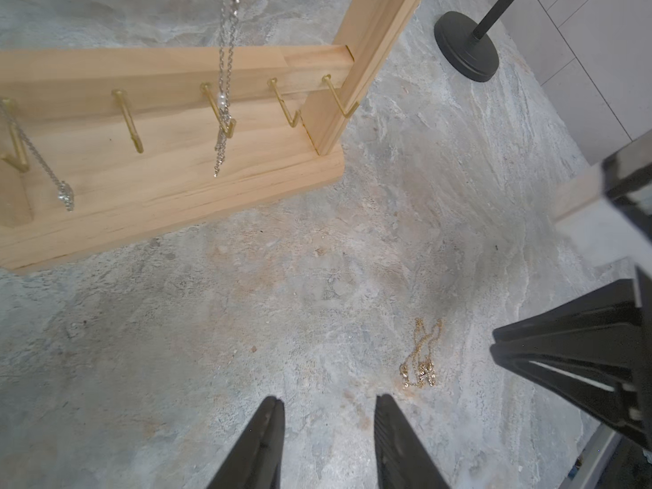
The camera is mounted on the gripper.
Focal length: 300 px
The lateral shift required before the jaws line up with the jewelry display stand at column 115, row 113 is 0.105 meters left.
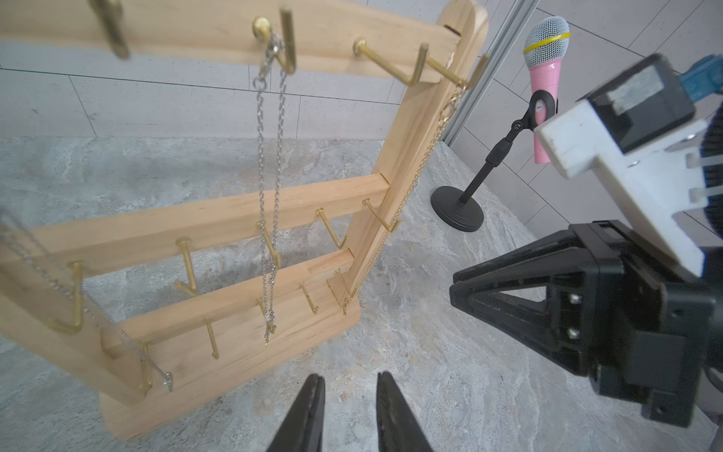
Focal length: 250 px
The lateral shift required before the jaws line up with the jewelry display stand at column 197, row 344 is 0.144 meters left.
